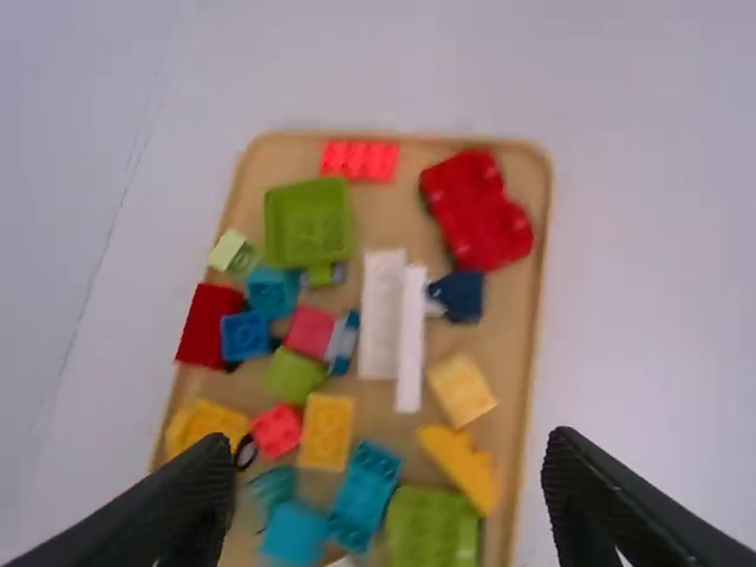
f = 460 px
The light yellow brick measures 3.6 centimetres across.
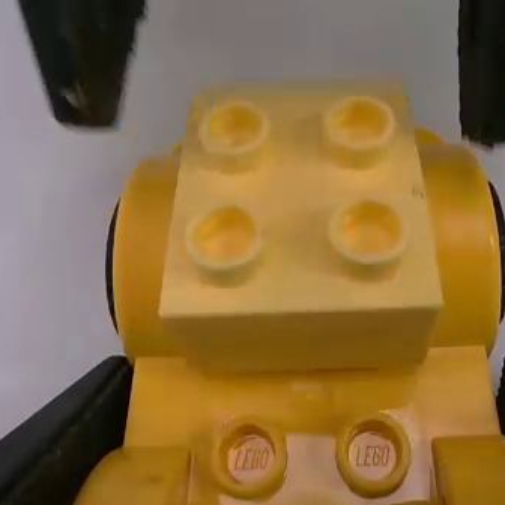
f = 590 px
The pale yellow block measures 3.3 centimetres across.
